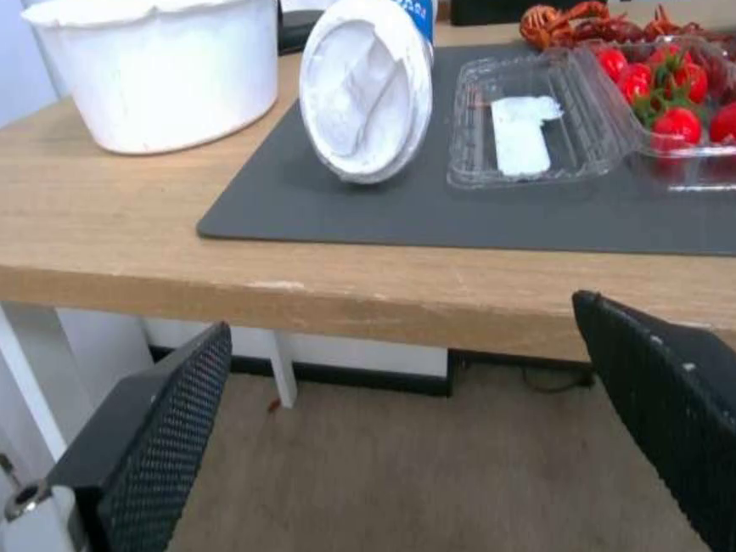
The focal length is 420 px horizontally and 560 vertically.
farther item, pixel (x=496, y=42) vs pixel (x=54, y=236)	pixel (x=496, y=42)
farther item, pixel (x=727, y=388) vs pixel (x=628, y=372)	pixel (x=628, y=372)
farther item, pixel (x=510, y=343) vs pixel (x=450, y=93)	pixel (x=450, y=93)
